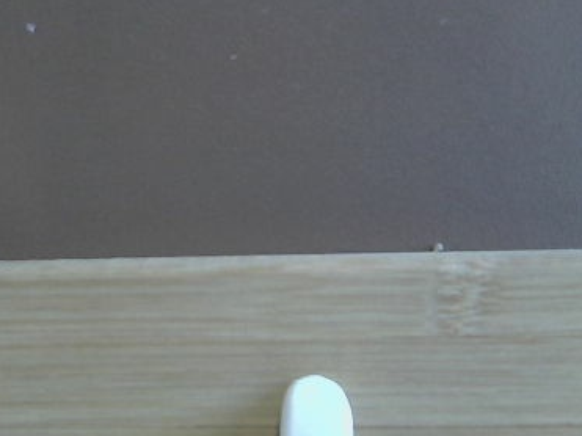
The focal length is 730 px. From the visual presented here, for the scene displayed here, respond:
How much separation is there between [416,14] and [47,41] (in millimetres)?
100

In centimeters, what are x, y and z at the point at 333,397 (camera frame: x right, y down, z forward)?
(1.0, 4.4, 17.7)

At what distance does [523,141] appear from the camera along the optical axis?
0.652 feet

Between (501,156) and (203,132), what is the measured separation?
0.080 m

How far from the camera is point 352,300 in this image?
0.597 ft

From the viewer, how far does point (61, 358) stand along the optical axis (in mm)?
180

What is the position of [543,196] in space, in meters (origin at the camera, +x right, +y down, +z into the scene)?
(0.067, -0.006, 0.199)

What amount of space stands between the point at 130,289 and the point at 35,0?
84mm

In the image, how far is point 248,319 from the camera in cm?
18.1

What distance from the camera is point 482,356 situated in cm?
18.3

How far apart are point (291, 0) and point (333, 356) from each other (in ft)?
0.311

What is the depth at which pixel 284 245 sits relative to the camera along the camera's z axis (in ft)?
0.649

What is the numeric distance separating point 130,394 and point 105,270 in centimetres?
3.2

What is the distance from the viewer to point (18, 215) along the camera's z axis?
7.70 inches

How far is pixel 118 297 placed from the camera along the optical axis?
18.0 cm

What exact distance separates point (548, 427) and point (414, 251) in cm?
5.4

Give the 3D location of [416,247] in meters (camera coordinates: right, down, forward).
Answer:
(0.034, 0.008, 0.199)

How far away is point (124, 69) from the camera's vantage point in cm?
19.5
